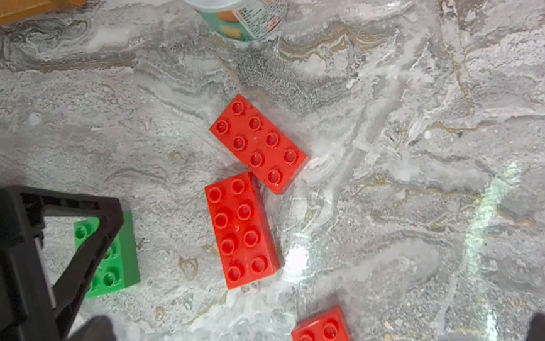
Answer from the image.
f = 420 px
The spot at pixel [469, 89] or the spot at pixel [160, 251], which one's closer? The spot at pixel [469, 89].
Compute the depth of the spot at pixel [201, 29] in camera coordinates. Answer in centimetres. 32.4 cm.
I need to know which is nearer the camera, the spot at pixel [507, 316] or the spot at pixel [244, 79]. The spot at pixel [507, 316].
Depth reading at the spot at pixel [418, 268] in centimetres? 28.0 cm.
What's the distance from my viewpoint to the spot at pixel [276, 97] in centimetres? 30.8 cm.
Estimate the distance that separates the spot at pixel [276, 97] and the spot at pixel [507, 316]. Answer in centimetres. 20.1 cm.
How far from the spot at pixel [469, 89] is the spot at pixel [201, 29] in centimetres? 20.3 cm.
